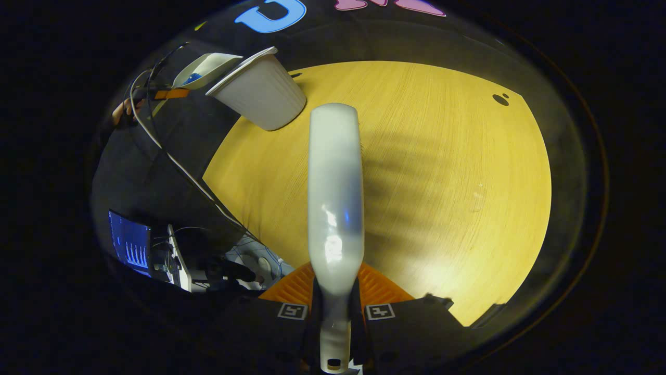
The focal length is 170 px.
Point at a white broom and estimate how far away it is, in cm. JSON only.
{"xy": [336, 182], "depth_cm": 9.9}
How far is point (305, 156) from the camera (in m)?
0.36
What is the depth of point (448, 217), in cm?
21.3
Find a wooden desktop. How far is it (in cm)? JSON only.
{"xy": [442, 172], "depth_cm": 23.6}
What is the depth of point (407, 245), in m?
0.23
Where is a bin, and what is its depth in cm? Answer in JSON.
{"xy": [260, 90], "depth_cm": 28.0}
